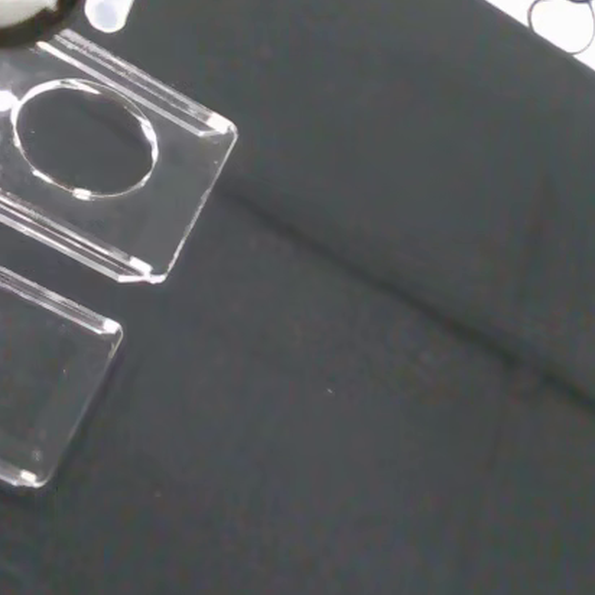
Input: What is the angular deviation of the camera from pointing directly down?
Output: Around 38°
